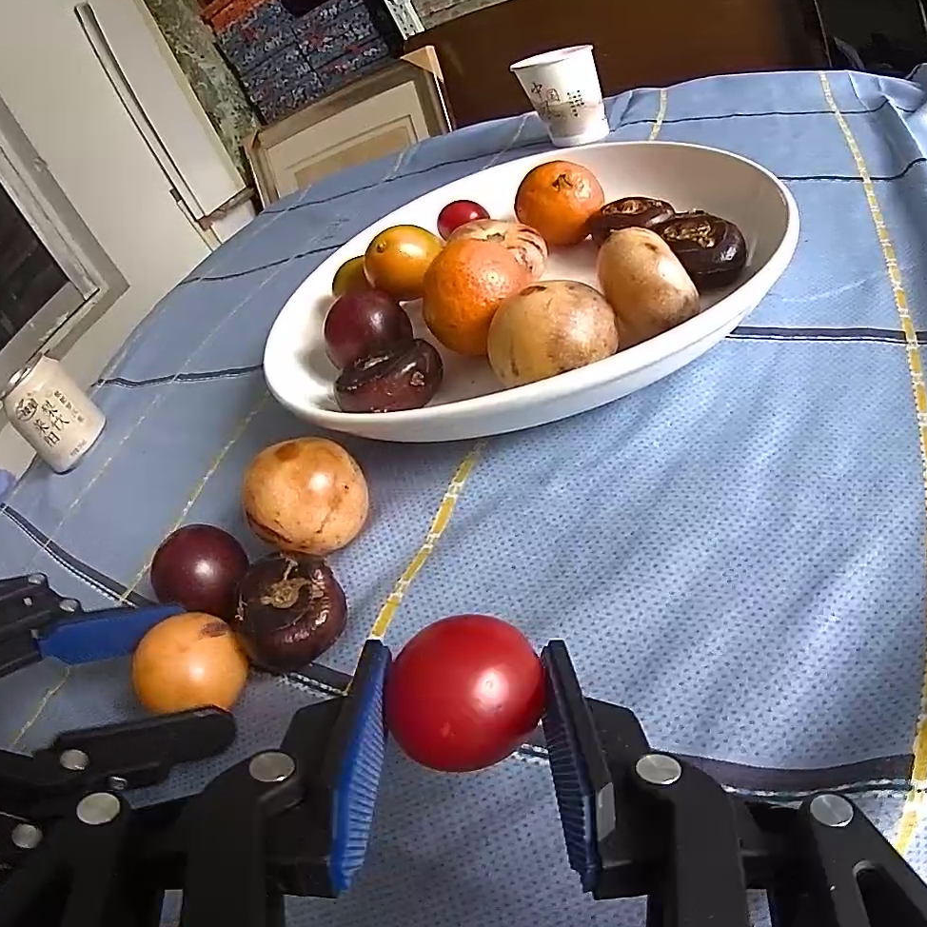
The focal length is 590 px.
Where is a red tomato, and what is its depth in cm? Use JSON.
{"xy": [466, 691], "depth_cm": 10.3}
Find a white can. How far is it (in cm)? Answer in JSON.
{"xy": [51, 428], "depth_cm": 37.6}
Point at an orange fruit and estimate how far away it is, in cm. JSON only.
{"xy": [191, 662], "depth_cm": 16.4}
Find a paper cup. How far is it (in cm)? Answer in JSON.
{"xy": [562, 93], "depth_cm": 38.7}
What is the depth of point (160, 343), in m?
0.486
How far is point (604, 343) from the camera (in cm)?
18.2
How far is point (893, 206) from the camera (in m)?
0.215
